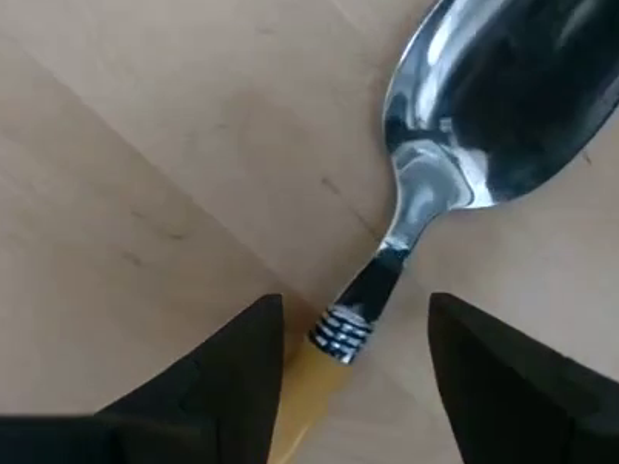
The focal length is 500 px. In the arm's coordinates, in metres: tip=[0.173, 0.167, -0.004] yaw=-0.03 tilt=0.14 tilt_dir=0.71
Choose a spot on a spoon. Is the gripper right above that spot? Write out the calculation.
Spoon: at (487, 117)
Where the gripper would land: (353, 311)
Error right in the image ≈ 0.025 m
Error up in the image ≈ 0.042 m
Image right, in the arm's axes = (cos(yaw), sin(yaw)) = (cos(-0.03), sin(-0.03)) = (1.000, -0.030)
Image up, in the arm's axes = (-sin(yaw), cos(yaw)) = (0.030, 1.000)
Move = error right × image right + error up × image up = 0.025 × (1.000, -0.030) + 0.042 × (0.030, 1.000) = (0.026, 0.041) m
Target = tip + move = (0.173, 0.167) + (0.026, 0.041) = (0.199, 0.208) m
Length of the move = √(0.026² + 0.041²) = 0.049 m
Lined up (within 0.02 m)? 0.049 ≥ 0.02, so no
